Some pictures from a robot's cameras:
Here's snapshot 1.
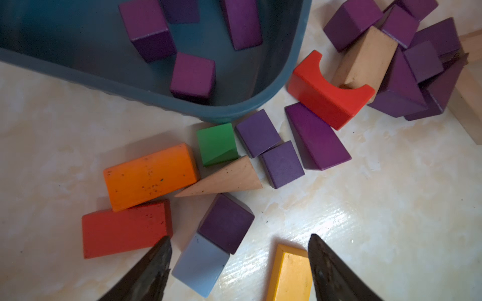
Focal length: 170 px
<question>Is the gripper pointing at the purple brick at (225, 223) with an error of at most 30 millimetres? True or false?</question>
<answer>True.</answer>
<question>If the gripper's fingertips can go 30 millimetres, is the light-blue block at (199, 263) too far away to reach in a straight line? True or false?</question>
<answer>True.</answer>
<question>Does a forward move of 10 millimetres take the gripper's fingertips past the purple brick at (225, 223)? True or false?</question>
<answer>False.</answer>
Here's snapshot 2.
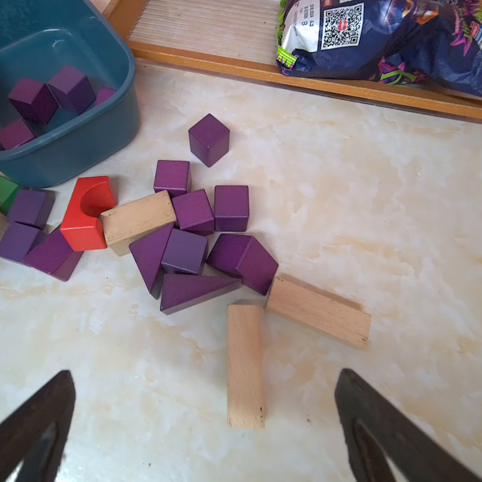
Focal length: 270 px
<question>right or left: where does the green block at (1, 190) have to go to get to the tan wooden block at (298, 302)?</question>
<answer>Right.</answer>
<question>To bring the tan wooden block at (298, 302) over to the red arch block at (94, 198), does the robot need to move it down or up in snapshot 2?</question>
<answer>Up.</answer>
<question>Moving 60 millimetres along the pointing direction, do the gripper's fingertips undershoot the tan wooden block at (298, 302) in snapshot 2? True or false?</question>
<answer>True.</answer>
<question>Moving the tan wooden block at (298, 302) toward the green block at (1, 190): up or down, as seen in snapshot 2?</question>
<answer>Up.</answer>
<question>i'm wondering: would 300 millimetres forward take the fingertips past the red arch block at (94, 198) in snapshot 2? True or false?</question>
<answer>True.</answer>
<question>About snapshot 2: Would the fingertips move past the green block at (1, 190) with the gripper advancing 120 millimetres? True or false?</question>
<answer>False.</answer>
